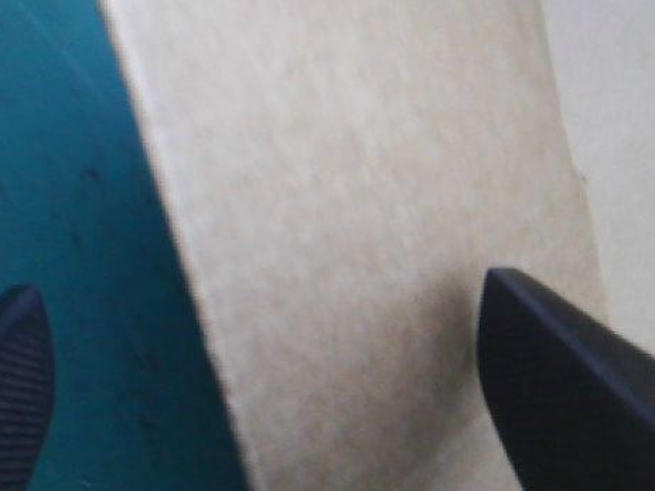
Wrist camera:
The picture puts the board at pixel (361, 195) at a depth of 11.1 cm.
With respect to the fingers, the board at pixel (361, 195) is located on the right.
